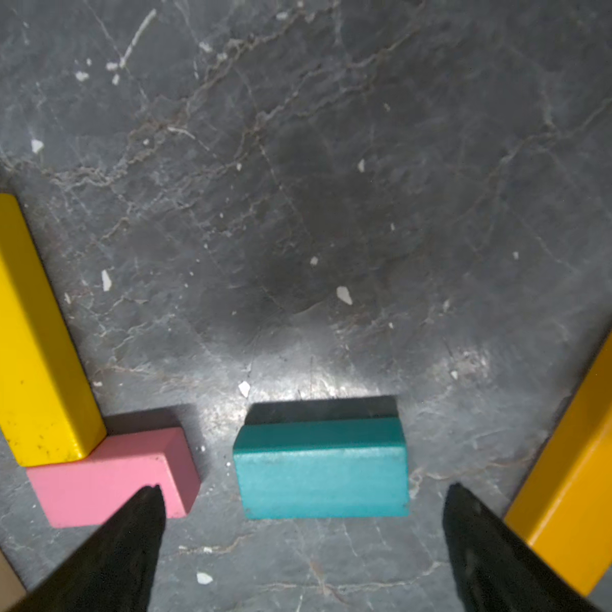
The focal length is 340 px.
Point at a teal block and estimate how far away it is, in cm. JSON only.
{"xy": [324, 468], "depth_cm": 11.9}
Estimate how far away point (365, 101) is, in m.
0.10
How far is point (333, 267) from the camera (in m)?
0.11
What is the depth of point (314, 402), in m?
0.13
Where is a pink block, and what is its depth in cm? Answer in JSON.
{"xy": [83, 489], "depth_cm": 13.3}
